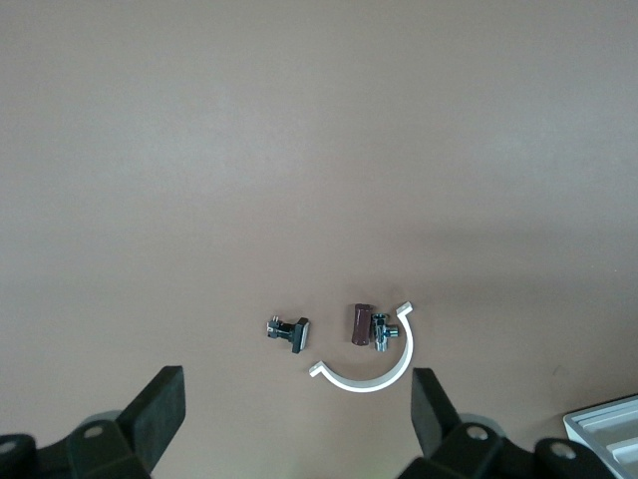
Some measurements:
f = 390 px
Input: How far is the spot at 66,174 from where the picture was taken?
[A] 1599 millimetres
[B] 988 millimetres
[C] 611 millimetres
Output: [C] 611 millimetres
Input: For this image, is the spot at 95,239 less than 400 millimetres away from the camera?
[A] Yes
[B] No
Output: [B] No
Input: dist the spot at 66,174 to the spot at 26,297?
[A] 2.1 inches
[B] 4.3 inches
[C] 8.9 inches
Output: [C] 8.9 inches
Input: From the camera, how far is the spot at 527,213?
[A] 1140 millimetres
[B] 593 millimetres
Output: [B] 593 millimetres
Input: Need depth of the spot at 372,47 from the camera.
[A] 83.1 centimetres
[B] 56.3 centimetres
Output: [B] 56.3 centimetres
